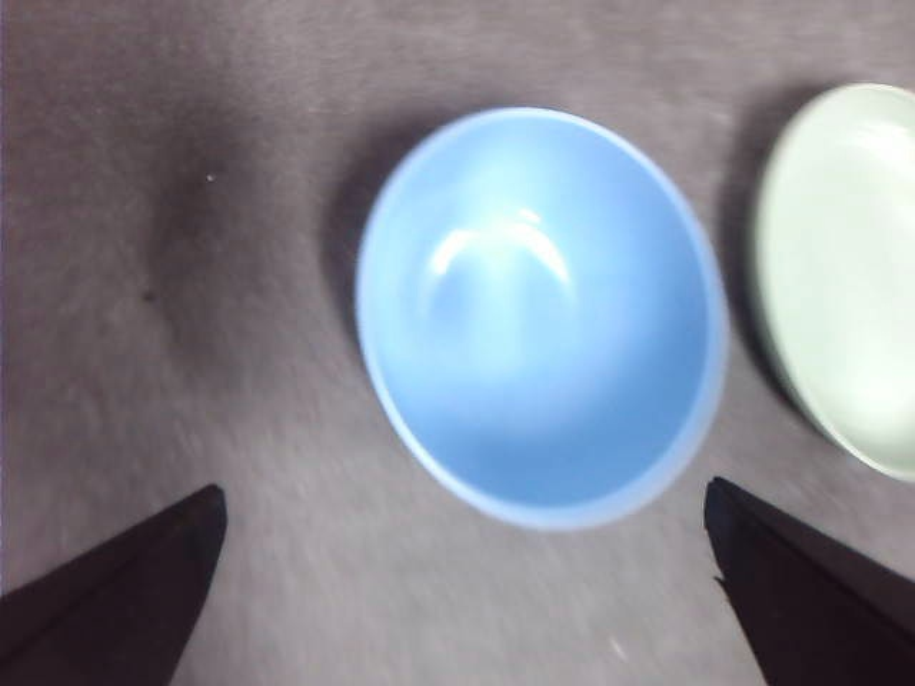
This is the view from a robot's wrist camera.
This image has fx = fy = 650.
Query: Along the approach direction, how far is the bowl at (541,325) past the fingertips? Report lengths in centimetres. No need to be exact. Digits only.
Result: 15
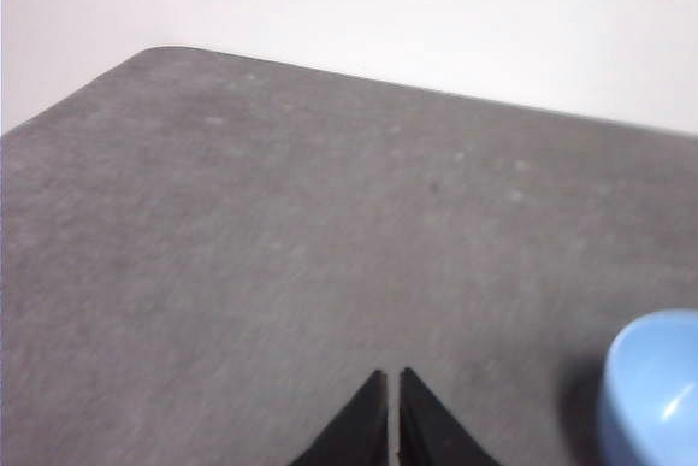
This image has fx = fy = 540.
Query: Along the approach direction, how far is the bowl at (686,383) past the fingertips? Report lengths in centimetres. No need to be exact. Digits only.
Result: 14
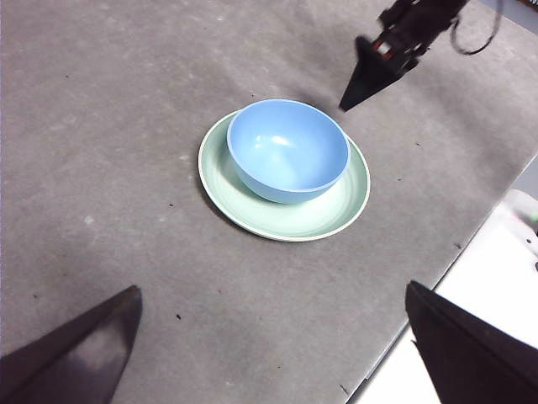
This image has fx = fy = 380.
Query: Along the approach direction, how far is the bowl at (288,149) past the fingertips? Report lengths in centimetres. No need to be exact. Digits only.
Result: 37
